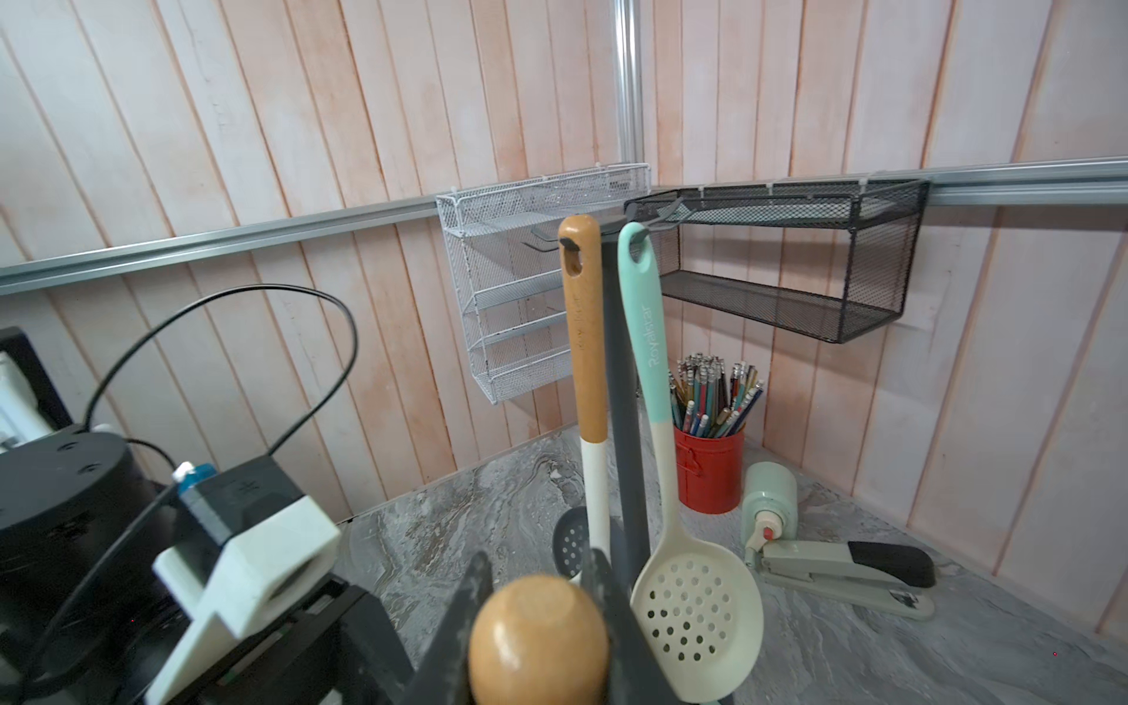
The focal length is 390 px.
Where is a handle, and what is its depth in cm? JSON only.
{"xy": [581, 248], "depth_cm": 19.7}
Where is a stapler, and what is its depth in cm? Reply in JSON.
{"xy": [875, 576], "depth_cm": 39.9}
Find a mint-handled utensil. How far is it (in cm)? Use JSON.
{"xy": [695, 598], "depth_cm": 30.2}
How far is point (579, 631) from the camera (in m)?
0.065
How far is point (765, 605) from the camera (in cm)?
42.8
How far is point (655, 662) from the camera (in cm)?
6.2
